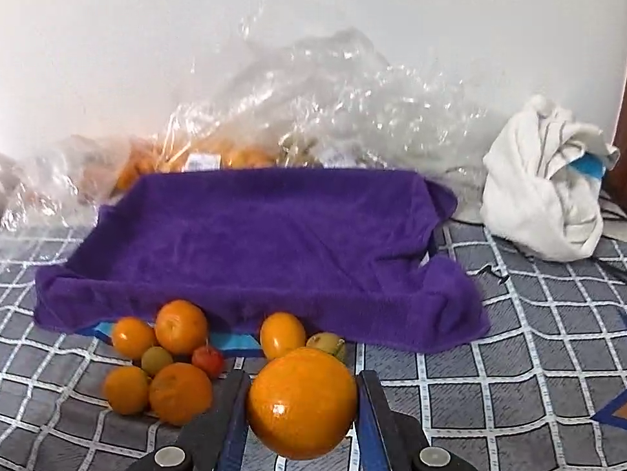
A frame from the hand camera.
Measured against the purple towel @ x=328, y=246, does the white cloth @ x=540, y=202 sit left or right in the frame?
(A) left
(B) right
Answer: B
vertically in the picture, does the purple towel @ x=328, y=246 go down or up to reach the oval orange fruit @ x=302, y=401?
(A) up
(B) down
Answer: B
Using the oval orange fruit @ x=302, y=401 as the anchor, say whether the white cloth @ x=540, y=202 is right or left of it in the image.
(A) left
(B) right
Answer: B
